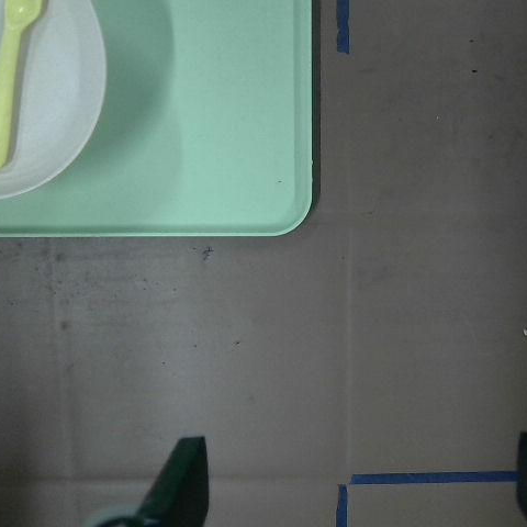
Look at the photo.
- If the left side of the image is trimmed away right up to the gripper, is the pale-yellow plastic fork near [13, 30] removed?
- Yes.
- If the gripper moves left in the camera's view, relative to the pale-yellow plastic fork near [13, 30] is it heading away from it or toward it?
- Toward it.
